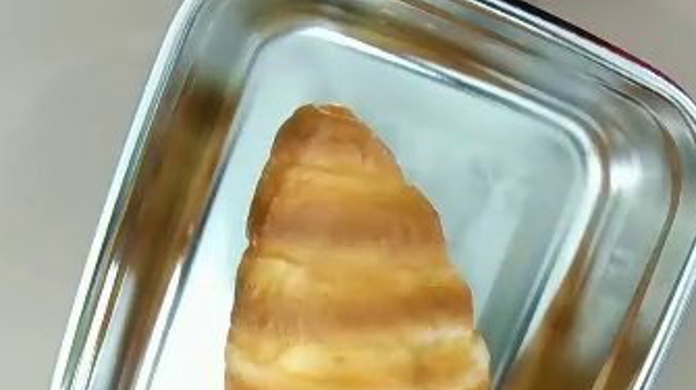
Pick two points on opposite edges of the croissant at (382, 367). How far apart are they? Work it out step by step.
Real span ≈ 6.6 cm
Endpoints: (225, 367), (489, 367)
Apparent span = 489 - 225 = 264 px
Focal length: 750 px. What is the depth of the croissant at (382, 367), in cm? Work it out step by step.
Depth = focal length × real span / apparent span = 750 × 6.6 / 264 = 18.8 cm
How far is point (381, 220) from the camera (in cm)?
17.8
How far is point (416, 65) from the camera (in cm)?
19.7
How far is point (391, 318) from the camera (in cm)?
17.4
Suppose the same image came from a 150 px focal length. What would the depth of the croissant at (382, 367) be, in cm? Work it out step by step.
Depth = focal length × real span / apparent span = 150 × 6.6 / 264 = 3.8 cm
